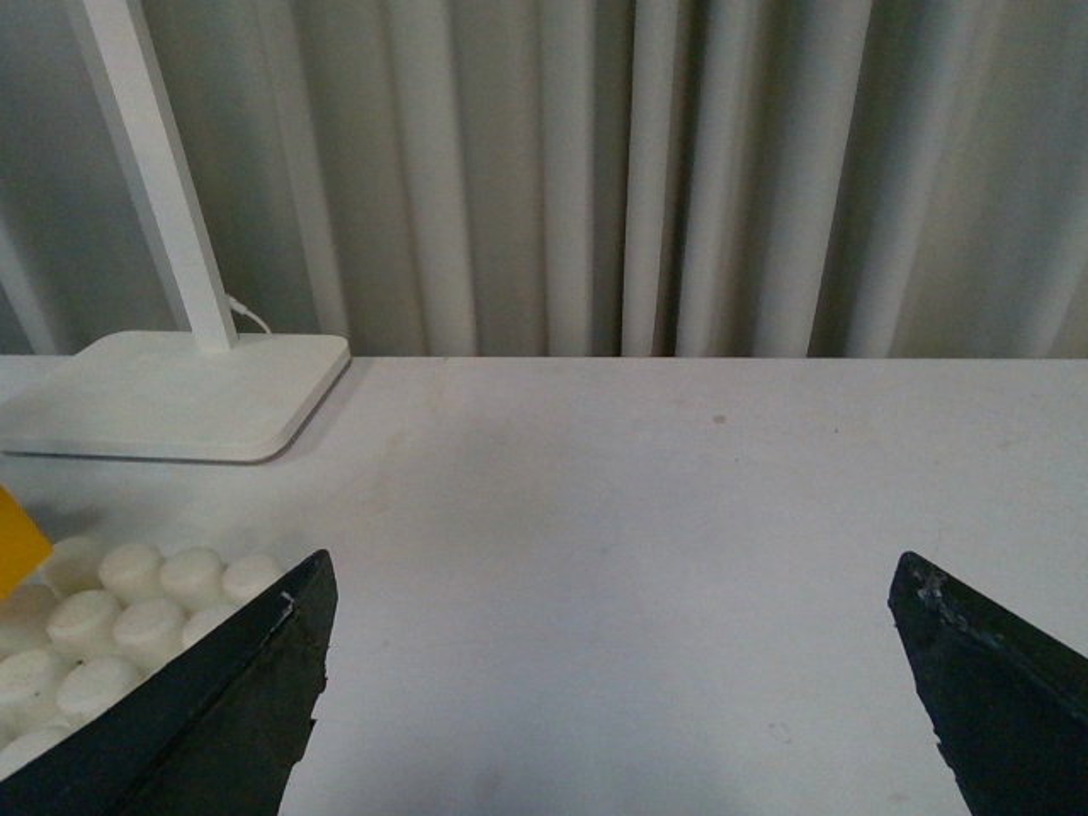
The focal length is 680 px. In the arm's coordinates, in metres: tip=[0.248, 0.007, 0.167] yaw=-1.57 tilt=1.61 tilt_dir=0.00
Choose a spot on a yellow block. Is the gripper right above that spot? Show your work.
Yellow block: at (24, 548)
Where the gripper would land: below the image
Gap right in the image: about -0.211 m
Gap up in the image: about 0.126 m
Image right, in the arm's axes = (cos(yaw), sin(yaw)) = (cos(-1.57), sin(-1.57)) = (0.001, -1.000)
Image up, in the arm's axes = (-sin(yaw), cos(yaw)) = (1.000, 0.001)
Move = gap right * image right + gap up * image up = -0.211 * (0.001, -1.000) + 0.126 * (1.000, 0.001) = (0.126, 0.211) m
Target = tip + move = (0.248, 0.007) + (0.126, 0.211) = (0.374, 0.218) m
Length of the move = sqrt(0.126^2 + 0.211^2) = 0.246 m
Lined up (within 0.02 m)? 0.246 >= 0.02, so no
